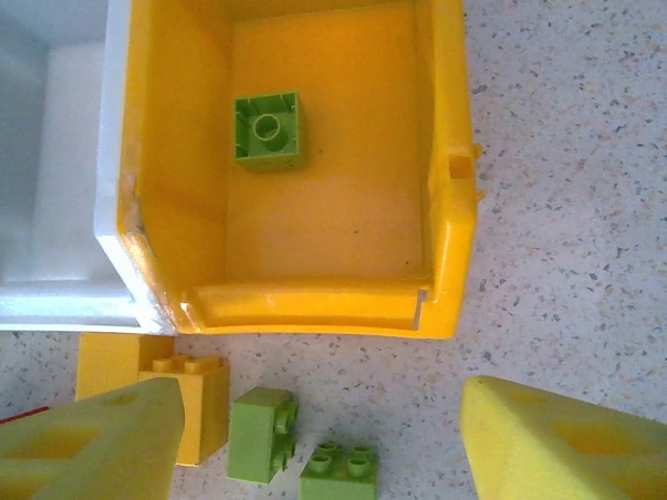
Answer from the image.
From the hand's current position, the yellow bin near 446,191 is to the right.
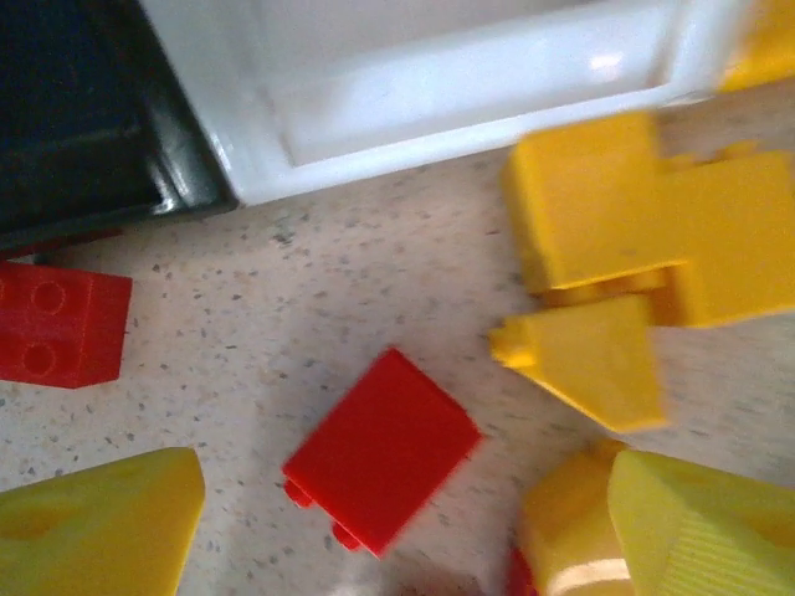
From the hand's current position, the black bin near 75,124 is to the left.
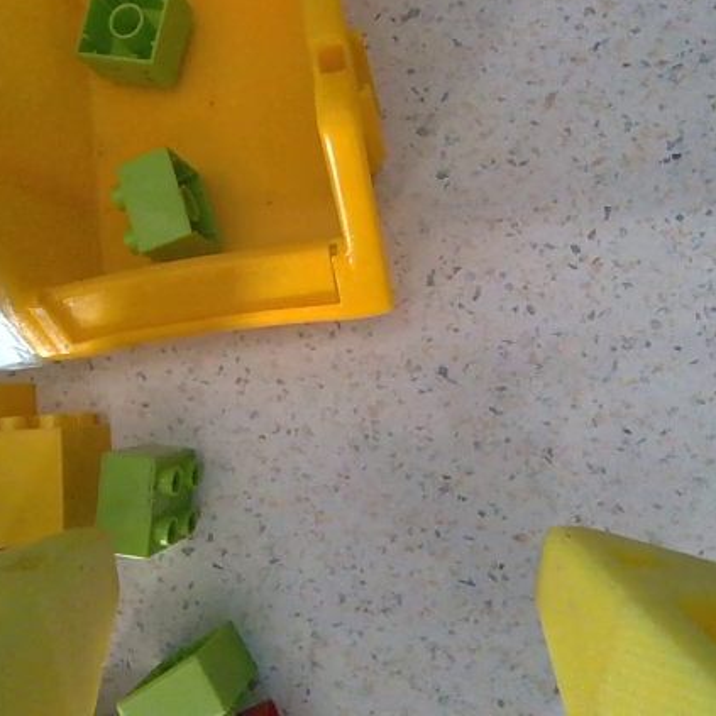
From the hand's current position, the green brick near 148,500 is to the left.
